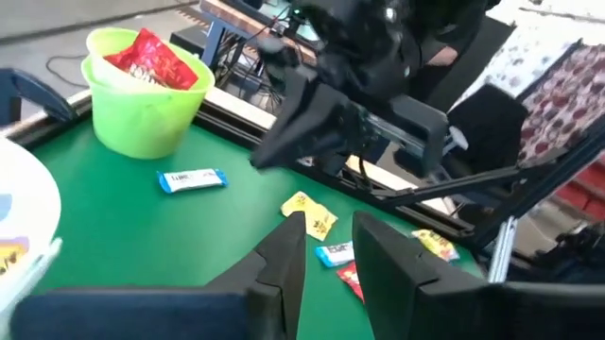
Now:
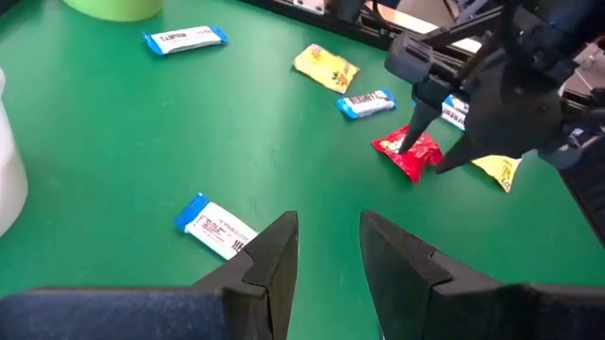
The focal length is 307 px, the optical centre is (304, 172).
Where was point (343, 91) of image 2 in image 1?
[322, 238]
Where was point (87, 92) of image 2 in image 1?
[96, 223]
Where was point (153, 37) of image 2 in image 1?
[165, 175]
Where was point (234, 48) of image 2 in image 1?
[232, 189]
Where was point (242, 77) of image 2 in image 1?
[235, 219]
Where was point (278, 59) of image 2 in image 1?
[268, 204]
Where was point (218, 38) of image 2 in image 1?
[220, 180]
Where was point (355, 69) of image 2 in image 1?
[334, 218]
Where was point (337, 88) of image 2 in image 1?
[316, 235]
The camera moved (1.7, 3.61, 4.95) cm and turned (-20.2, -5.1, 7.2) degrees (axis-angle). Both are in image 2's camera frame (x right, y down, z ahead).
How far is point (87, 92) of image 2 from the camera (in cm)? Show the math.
Same point in image 1: (96, 223)
Lens distortion: small
Corrected for the turn = (96, 223) rotated by (20.2, 5.1, -7.2) degrees = (136, 137)
Disparity in x = 136 - 87 = 49 px
Pixels from centre = 136 - 304 = -168 px
Depth = (focal length * move right - pixels from centre * move ahead) / disparity = (307 * 1.7 - (-168) * 4.95) / 49 = (521.9 - (-831.6)) / 49 = 1353.5 / 49 = 27.6 cm
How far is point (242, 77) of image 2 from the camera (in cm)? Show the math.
Same point in image 1: (235, 219)
Lens distortion: small
Corrected for the turn = (235, 219) rotated by (20.2, 5.1, -7.2) degrees = (263, 116)
Disparity in y = 116 - 77 = 39 px
Pixels from centre = 116 - 172 = -56 px
Depth = (focal length * move down - pixels from centre * move ahead) / disparity = (307 * 3.61 - (-56) * 4.95) / 39 = (1108.27 - (-277.2)) / 39 = 1385.47 / 39 = 35.5 cm
